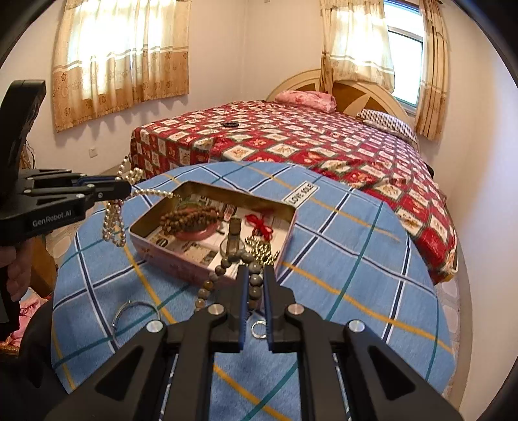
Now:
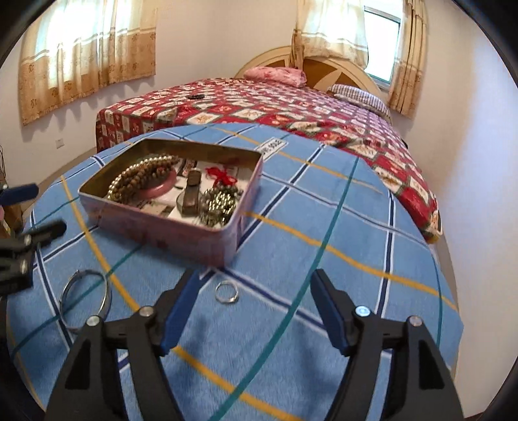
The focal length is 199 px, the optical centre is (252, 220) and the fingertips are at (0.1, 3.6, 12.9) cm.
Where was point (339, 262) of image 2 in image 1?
[352, 308]
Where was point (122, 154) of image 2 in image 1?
[167, 196]
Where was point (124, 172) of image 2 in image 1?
[171, 214]
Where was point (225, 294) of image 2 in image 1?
[259, 331]
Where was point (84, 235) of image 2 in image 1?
[133, 268]
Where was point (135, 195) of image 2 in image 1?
[180, 236]
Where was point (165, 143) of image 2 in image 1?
[208, 188]
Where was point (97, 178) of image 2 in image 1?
[146, 220]
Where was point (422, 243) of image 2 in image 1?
[429, 289]
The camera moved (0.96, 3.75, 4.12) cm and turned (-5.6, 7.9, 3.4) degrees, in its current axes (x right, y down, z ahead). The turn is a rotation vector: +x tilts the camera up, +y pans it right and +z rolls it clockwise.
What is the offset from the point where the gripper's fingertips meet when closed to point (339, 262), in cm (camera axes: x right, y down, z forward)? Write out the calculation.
Same point in image 1: (352, 308)
Lens distortion: too large to triangulate
Depth ≈ 18.5 cm
Right of the camera ≈ 8.7 cm
Down from the camera ≈ 4.2 cm
Offset = (right, down, depth) - fingertips = (8.7, 4.2, 18.5) - (0.1, 3.6, 12.9) = (8.6, 0.6, 5.6) cm
Would closing now pinch that exact spot? no
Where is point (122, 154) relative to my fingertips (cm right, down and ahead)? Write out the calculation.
Same point in image 1: (167, 196)
Lens distortion: too large to triangulate
Depth ≈ 23.3 cm
Right of the camera ≈ -19.0 cm
Down from the camera ≈ -9.6 cm
Offset = (right, down, depth) - fingertips = (-19.0, -9.6, 23.3) - (0.1, 3.6, 12.9) = (-19.1, -13.2, 10.4) cm
Would closing now pinch that exact spot? no
